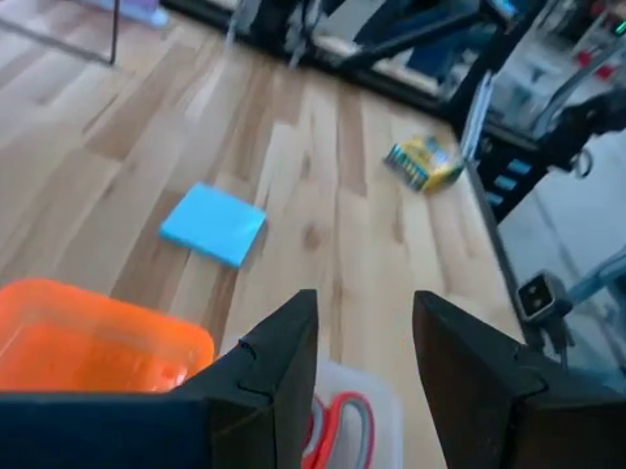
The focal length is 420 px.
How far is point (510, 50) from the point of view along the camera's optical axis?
0.68 meters

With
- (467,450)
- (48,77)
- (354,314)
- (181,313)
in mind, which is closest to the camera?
(467,450)

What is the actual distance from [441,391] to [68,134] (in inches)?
17.70

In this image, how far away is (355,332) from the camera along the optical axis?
0.38m

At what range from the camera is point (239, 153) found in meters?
0.50

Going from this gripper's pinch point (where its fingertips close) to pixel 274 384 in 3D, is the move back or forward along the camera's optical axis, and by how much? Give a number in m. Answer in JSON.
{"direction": "back", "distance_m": 0.048}

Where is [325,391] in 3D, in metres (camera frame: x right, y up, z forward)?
(0.010, -0.118, 0.317)

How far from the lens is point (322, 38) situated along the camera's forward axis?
74.1cm

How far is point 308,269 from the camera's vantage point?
1.359 feet

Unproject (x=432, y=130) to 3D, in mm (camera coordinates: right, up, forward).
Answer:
(214, 185, 747)

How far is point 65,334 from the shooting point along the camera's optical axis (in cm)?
29.0

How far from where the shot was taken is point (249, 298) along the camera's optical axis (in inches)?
14.42

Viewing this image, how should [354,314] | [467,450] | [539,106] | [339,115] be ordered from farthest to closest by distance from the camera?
[539,106] > [339,115] > [354,314] > [467,450]

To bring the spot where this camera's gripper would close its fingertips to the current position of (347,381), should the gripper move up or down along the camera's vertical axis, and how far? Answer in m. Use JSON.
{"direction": "down", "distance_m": 0.089}

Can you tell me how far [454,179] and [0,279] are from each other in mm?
567

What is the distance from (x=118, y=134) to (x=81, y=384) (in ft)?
0.89

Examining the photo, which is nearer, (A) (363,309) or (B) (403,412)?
(B) (403,412)

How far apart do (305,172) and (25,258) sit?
301 millimetres

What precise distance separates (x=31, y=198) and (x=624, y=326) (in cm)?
167.1

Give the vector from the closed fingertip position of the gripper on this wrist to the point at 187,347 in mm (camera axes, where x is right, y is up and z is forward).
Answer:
(-104, -59, 191)

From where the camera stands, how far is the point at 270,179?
1.605 ft

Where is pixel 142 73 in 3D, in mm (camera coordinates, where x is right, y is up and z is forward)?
(-213, 202, 541)

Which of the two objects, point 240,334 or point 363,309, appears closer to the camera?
point 240,334

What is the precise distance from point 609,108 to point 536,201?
7.173ft

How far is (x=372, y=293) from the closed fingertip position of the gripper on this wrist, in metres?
0.32

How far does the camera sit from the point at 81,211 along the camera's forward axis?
0.37 meters

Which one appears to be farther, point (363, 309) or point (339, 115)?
point (339, 115)
